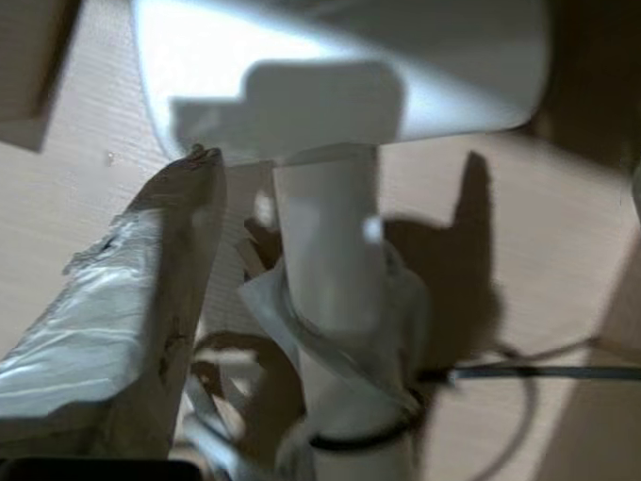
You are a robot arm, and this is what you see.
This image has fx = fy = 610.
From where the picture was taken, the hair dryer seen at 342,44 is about 17.5 cm away.
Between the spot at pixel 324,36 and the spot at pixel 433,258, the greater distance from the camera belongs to the spot at pixel 433,258.
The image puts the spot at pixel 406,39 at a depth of 17.6 cm.
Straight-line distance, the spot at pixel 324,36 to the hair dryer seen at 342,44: 0.6 cm.
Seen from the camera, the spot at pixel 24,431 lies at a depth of 7.0 cm.
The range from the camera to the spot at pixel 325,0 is 17.5 cm.
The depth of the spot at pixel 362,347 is 20.5 cm.
